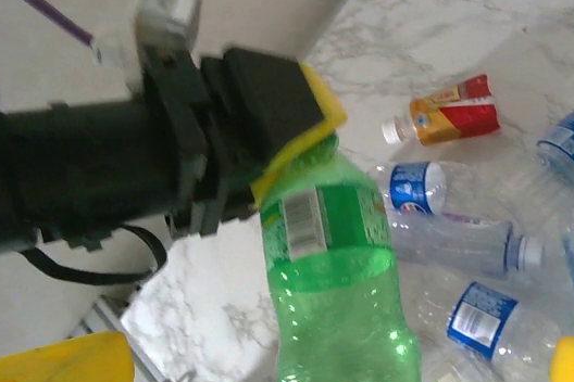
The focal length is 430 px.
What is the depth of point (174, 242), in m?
0.644
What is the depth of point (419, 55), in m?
0.607
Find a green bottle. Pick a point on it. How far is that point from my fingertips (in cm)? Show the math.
Where the fingertips would meet: pixel (341, 357), depth ≈ 9.3 cm
Green bottle: pixel (337, 308), depth ≈ 17.0 cm
Forward = object depth - fingertip depth = 17.0 - 9.3 = 7.7 cm
Right of the fingertips ≈ -0.1 cm
Down from the fingertips ≈ 1.0 cm
Straight-line distance = sqrt(forward^2 + right^2 + down^2) = sqrt(7.7^2 + (-0.1)^2 + 1.0^2) = 7.8 cm
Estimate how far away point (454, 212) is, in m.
0.425
